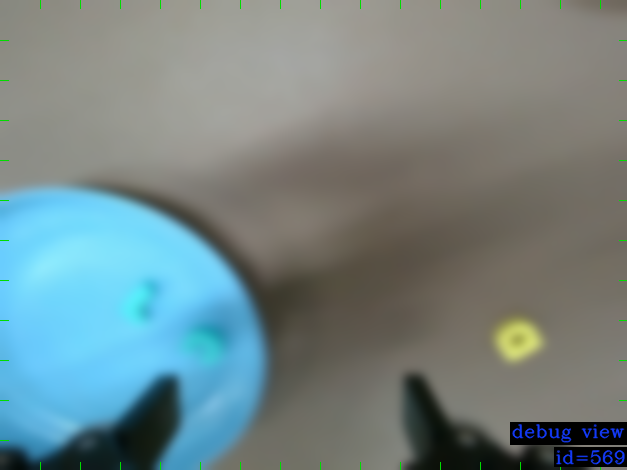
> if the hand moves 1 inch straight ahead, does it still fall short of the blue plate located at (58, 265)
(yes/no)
yes
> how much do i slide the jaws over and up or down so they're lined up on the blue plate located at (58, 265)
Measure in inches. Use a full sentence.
The planar move that aligns the end effector with the blue plate located at (58, 265) is 5.5 inches to the left and 1.7 inches up.
